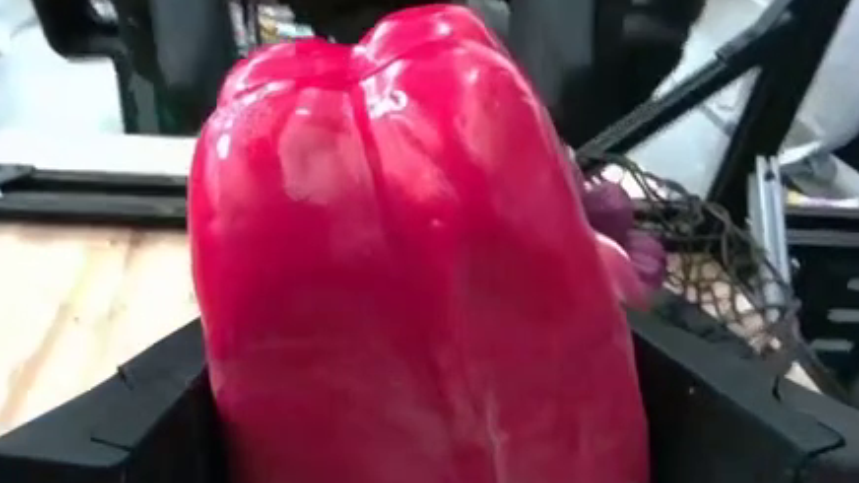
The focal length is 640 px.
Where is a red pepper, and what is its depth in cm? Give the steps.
Pixel: (416, 330)
Edges: (205, 337), (603, 269)
Apparent span = sqrt((603 - 205)^2 + (337 - 269)^2) = 404 px
Actual span: about 4.7 cm
Depth = focal length * actual span / apparent span = 640 * 4.7 / 404 = 7.4 cm
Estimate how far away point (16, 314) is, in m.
0.492
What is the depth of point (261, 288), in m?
0.071
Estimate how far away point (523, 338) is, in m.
0.073
